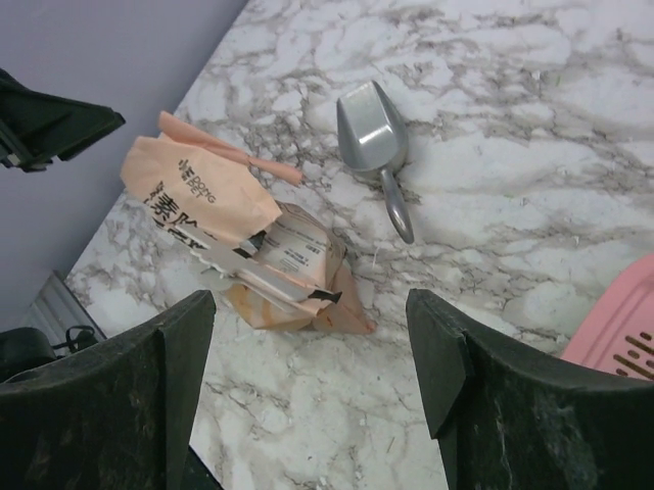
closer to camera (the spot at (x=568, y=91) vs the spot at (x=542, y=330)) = spot at (x=542, y=330)
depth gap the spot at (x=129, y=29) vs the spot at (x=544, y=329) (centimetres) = 33.6
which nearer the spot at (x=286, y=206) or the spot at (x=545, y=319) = spot at (x=545, y=319)
